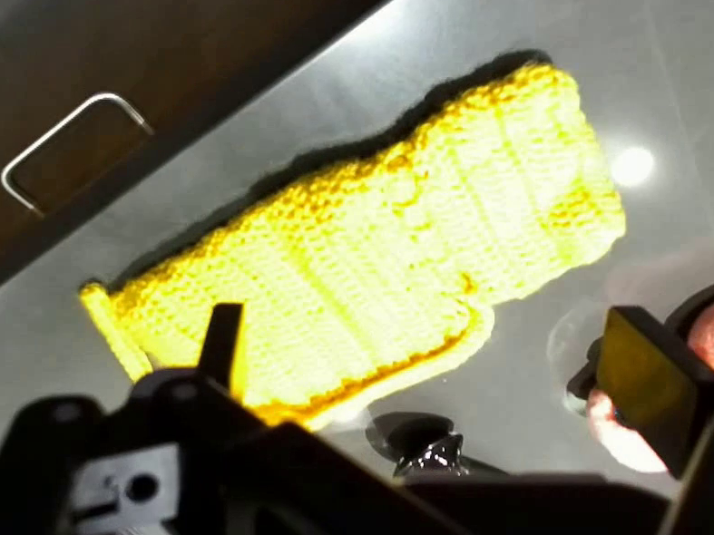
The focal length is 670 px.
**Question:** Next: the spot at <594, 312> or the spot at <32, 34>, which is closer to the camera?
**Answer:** spot at <594, 312>

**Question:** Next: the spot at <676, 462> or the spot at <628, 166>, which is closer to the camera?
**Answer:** spot at <676, 462>

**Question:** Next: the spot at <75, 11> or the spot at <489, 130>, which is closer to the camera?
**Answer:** spot at <489, 130>

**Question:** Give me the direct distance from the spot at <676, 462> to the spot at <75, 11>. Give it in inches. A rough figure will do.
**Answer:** 46

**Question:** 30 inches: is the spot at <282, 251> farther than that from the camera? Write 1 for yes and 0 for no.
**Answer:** 0

